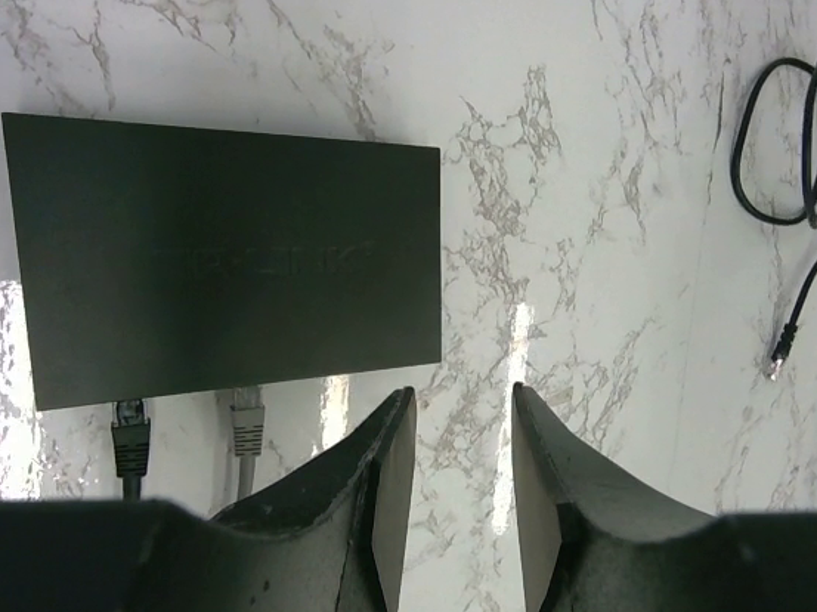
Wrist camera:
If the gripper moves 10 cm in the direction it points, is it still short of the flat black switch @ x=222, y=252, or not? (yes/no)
no
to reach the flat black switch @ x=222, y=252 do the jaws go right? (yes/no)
no
